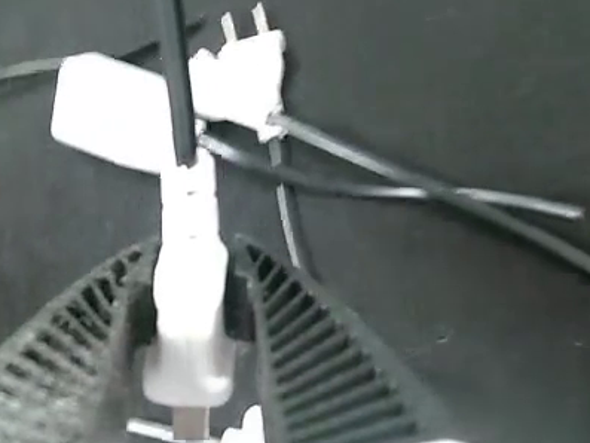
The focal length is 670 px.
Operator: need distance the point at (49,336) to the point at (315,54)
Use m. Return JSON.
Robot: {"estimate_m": 0.184}
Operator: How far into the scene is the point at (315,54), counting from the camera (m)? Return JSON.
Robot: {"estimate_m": 0.258}
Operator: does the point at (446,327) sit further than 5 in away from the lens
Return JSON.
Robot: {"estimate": true}
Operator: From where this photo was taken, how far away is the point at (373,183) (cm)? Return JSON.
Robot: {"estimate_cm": 24.2}
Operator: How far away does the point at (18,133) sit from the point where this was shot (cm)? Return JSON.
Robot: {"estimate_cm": 26.3}
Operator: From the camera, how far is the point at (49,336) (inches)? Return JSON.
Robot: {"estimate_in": 3.9}
